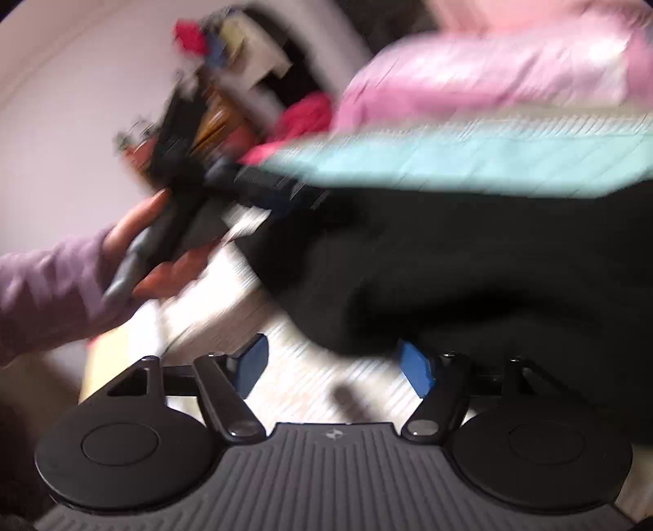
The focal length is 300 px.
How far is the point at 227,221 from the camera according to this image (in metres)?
0.241

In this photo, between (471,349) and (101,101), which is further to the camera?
(101,101)

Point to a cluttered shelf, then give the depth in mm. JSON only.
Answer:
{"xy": [227, 81], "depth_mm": 1711}

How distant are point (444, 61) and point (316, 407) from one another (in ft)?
2.955

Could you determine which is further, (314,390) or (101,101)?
(101,101)

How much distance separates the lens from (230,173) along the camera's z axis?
0.662 feet

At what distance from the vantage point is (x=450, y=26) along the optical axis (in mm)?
980

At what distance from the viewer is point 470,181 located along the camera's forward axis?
223 mm

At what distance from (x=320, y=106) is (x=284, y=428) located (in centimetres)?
211.7

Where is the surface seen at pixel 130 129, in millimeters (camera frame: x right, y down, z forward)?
(-1306, -872, 1504)

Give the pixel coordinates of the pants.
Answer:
(470, 265)

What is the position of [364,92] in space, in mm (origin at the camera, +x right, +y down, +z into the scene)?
(99, -566, 890)

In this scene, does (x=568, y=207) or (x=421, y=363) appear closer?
(x=421, y=363)

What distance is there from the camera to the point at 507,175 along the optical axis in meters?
0.200

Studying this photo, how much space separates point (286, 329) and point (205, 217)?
11.0 cm

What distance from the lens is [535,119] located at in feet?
0.712

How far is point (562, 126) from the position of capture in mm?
189

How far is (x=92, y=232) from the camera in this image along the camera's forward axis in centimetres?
156.0

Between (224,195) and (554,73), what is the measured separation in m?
0.676
